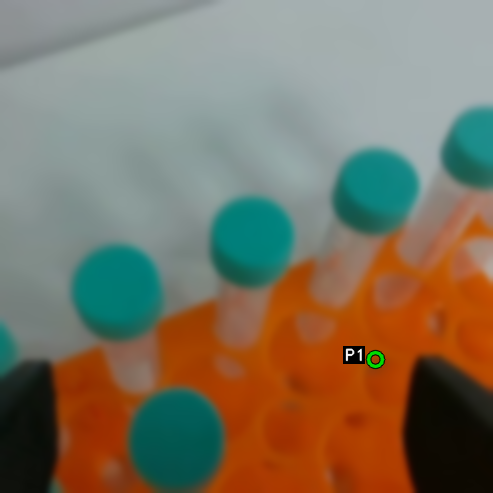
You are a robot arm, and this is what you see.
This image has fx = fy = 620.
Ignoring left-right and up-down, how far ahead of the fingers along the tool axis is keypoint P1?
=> 79 millimeters
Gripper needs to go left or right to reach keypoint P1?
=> right
